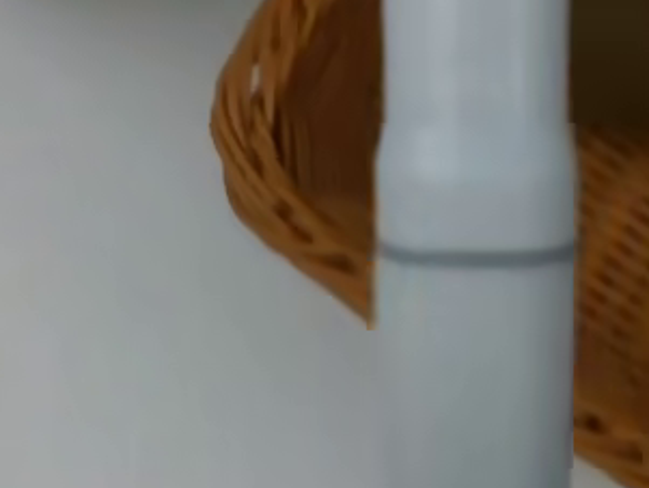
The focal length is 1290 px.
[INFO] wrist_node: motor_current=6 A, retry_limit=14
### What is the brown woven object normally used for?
Storing or carrying things

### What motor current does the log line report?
The log line reports a motor current of 6 A.

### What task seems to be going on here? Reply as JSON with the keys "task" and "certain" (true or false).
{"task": "possibly moving a white cylindrical object into or out of a wicker basket", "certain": false}

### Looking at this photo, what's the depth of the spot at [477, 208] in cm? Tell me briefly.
Approximately 9 centimetres.

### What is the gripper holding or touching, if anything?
Can't tell; no gripper fingers are clearly visible

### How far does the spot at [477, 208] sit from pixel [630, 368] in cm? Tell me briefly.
Around 26 centimetres.

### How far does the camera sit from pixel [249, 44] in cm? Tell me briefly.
30 centimetres, roughly.

